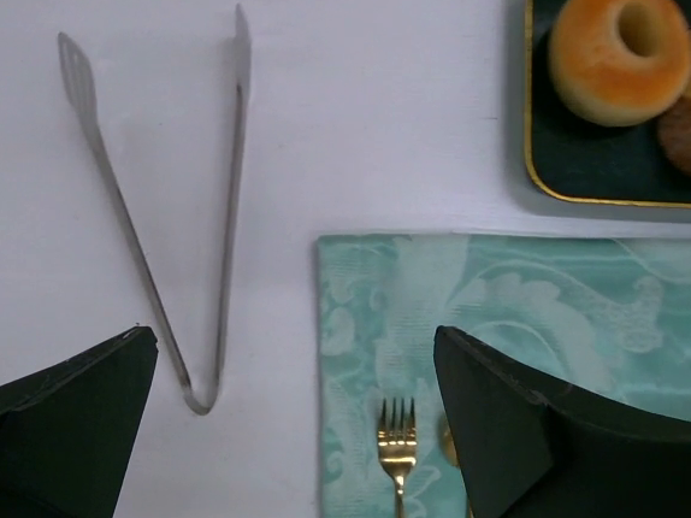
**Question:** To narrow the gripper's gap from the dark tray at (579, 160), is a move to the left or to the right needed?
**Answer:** right

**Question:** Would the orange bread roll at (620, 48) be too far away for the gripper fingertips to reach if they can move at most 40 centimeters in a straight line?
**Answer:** no

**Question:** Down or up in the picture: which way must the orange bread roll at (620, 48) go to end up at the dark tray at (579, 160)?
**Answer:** down

